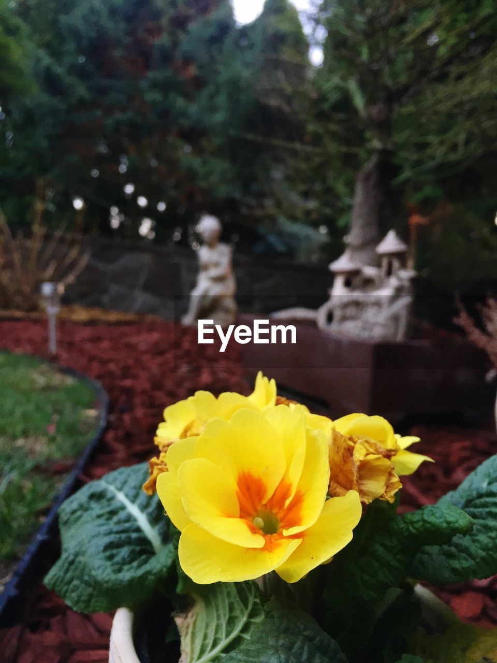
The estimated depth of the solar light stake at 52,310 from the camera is 240 centimeters.
